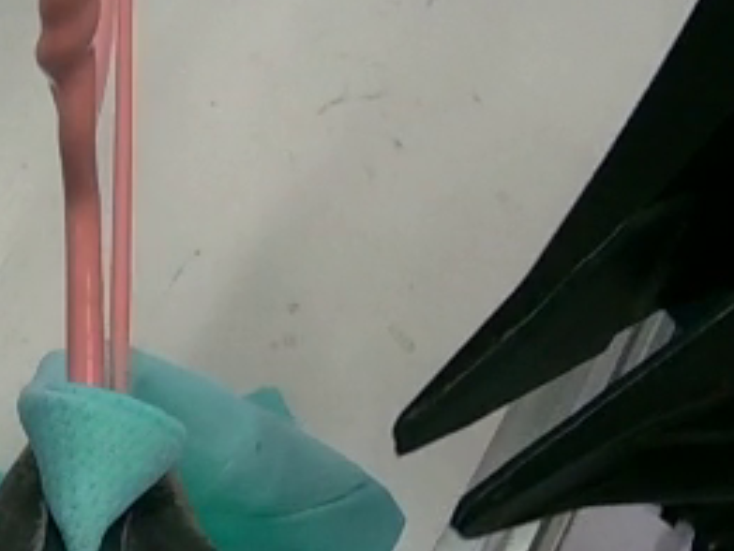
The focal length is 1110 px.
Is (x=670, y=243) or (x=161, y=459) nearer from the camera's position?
(x=161, y=459)

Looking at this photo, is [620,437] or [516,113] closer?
[620,437]

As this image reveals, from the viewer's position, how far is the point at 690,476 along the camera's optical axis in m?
0.247

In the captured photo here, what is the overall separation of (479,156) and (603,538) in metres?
0.186

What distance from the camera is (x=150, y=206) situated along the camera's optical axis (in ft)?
1.571

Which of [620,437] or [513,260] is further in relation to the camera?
[513,260]

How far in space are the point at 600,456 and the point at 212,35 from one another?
34.8 cm

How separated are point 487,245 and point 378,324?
0.072 metres

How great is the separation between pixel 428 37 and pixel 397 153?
6.7 centimetres

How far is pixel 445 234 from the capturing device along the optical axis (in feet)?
1.750

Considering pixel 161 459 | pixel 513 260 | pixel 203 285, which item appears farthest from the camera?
pixel 513 260

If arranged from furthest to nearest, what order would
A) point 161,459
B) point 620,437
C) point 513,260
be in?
point 513,260 → point 620,437 → point 161,459

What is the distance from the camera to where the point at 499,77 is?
57.5 cm

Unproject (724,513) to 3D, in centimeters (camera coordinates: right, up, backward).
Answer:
(15.8, -10.8, -53.2)

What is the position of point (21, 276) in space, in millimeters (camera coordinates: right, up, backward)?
(-144, 0, -446)

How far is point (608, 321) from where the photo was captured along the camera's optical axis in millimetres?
253

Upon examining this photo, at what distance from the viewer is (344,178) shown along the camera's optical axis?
522mm

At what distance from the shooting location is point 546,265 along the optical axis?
23.6 centimetres

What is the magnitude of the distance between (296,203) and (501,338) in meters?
0.280

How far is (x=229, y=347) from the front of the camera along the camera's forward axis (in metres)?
0.473

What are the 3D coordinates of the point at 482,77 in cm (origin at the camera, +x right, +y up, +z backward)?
(5.4, 9.7, -57.1)

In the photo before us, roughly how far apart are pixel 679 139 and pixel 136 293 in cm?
28.6

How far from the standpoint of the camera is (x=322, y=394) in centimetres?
48.3
